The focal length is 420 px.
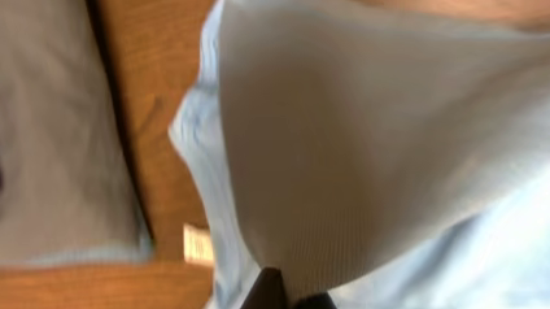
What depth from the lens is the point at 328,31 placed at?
23.8 cm

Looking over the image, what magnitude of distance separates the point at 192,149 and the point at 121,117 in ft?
0.178

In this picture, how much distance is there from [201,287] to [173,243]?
0.040 meters

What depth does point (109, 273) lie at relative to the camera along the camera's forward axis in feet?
1.092

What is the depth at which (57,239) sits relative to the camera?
0.258m

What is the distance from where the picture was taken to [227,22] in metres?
0.249

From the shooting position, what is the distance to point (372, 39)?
23.4cm

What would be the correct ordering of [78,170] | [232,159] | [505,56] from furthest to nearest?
[232,159] → [78,170] → [505,56]

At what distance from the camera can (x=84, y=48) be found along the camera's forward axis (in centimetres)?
23.7

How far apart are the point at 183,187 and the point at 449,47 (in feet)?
0.627

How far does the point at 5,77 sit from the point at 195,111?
103 millimetres

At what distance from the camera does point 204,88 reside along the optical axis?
0.872 ft

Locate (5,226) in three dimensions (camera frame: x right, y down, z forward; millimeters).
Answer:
(-154, 41, 247)

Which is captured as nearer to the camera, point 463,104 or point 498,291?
point 463,104

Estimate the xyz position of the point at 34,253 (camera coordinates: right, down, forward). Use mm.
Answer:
(-145, 60, 261)

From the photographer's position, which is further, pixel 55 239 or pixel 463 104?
pixel 55 239

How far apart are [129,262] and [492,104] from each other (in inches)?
10.67

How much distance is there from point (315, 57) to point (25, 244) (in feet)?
0.667

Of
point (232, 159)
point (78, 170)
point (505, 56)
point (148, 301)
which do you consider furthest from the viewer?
point (148, 301)

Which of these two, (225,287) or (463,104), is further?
(225,287)

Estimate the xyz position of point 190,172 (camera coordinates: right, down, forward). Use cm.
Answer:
(-5.7, 1.2, 28.9)

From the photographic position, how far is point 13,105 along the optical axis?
22.8 centimetres

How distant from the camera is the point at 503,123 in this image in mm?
222
